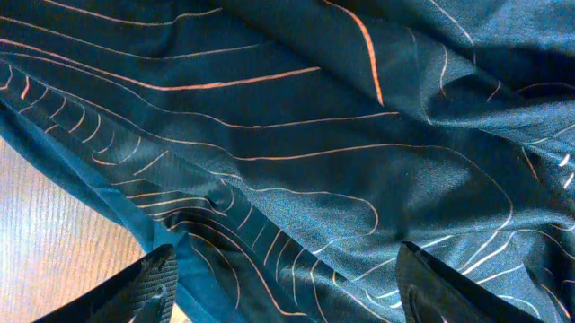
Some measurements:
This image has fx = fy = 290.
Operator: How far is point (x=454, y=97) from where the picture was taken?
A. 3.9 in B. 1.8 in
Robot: A
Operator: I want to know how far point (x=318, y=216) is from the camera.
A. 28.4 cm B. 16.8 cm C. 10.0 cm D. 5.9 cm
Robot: C
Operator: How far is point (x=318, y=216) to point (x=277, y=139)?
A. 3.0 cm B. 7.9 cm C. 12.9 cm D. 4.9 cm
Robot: A
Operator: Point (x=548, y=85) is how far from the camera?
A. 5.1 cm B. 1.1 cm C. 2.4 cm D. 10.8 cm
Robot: D
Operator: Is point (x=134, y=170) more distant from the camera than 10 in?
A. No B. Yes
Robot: A
